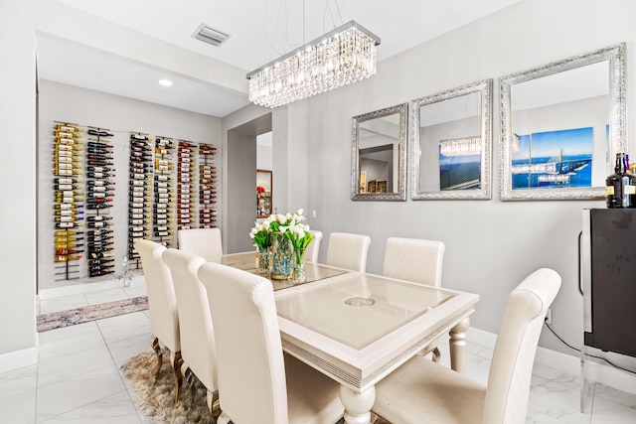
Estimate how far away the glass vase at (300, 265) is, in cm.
197.0
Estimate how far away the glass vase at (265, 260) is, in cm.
215.2
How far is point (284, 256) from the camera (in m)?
1.96
